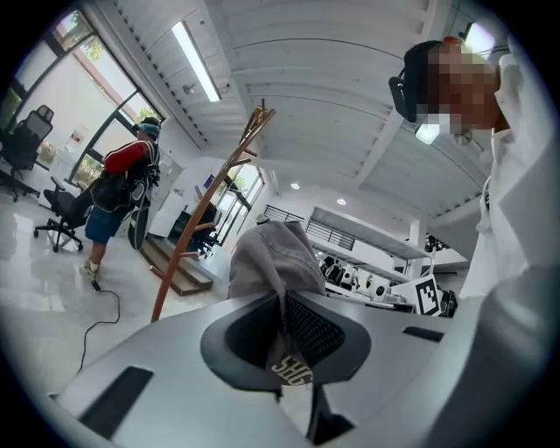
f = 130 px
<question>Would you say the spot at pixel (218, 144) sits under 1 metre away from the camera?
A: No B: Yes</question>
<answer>A</answer>
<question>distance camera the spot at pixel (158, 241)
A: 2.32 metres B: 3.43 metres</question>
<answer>A</answer>
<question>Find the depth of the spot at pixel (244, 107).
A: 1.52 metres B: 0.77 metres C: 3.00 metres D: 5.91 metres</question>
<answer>A</answer>
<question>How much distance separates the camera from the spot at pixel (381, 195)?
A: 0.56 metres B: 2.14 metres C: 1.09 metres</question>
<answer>B</answer>
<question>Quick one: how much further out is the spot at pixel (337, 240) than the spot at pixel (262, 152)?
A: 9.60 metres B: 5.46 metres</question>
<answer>B</answer>
